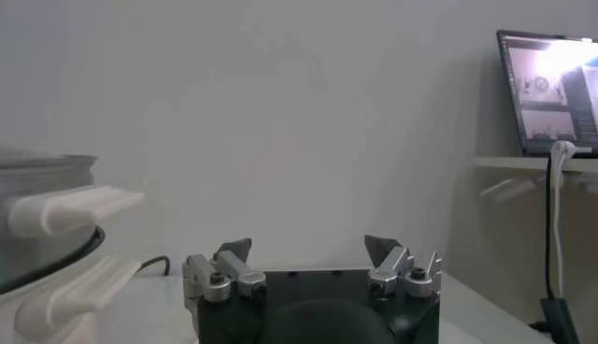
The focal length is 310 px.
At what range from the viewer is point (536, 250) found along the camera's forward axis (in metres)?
0.666

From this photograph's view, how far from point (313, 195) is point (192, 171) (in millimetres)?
219

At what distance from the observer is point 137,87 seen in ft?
1.639

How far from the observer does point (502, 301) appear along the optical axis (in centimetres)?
67.1

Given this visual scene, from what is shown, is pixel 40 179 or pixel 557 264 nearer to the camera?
pixel 40 179

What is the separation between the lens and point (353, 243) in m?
0.597

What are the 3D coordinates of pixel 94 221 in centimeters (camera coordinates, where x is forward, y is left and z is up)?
(18.5, 12.5, -2.6)

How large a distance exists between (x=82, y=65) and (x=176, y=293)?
1.275ft

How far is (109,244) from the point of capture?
1.727 ft

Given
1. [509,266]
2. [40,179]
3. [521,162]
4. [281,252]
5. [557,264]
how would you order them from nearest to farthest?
[40,179]
[557,264]
[521,162]
[281,252]
[509,266]

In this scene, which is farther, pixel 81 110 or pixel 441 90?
pixel 441 90

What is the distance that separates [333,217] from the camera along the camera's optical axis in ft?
1.911

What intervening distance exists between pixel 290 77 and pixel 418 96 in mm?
247

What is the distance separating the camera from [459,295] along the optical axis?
1.619ft

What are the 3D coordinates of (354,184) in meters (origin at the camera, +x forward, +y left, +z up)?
(0.581, -0.100, -0.013)

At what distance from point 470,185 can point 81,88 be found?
28.54 inches

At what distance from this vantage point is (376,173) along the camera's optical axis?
23.06 inches

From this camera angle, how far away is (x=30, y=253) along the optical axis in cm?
18.7

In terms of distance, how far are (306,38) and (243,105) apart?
0.160 metres

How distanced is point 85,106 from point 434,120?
61.5 centimetres

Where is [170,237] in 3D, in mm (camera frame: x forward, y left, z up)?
(541, 231, -106)

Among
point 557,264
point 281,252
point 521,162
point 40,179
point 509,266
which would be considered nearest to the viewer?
point 40,179

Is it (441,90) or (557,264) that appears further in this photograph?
(441,90)
